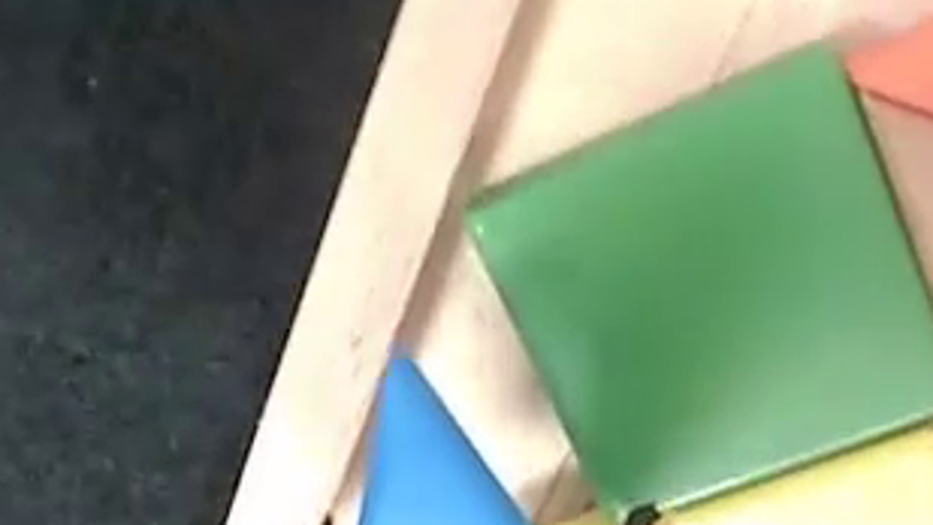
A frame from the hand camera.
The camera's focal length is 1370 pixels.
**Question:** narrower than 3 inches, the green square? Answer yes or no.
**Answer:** yes

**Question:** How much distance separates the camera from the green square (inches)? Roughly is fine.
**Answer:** about 5 inches

